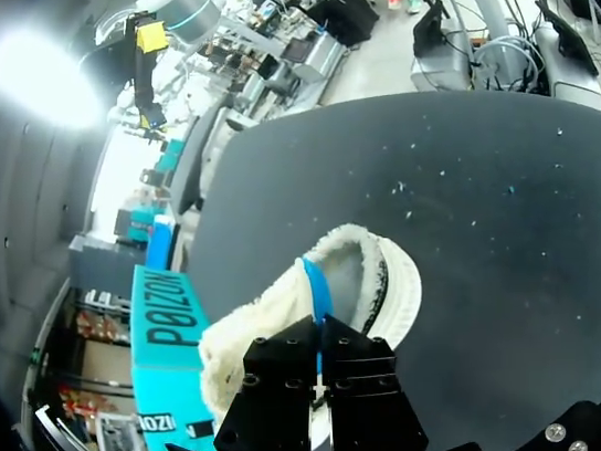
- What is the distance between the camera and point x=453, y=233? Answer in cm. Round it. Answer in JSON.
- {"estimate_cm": 13}
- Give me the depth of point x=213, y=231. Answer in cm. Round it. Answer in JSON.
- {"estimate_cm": 48}
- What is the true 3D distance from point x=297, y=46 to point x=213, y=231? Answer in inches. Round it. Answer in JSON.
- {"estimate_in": 67}
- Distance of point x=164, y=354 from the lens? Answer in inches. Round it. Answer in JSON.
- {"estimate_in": 10}
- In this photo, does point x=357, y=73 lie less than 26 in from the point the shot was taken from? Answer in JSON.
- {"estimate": false}
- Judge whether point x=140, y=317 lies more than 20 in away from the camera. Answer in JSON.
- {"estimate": false}
